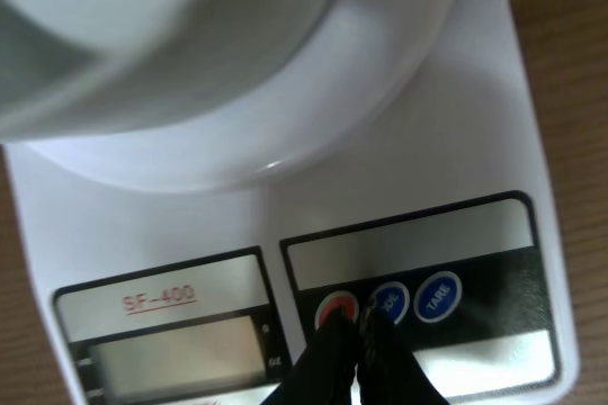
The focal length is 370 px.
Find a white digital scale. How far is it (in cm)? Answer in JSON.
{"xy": [190, 282], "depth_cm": 10.5}
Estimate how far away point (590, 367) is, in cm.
11.2
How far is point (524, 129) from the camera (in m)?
0.093
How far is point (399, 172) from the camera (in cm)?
9.6
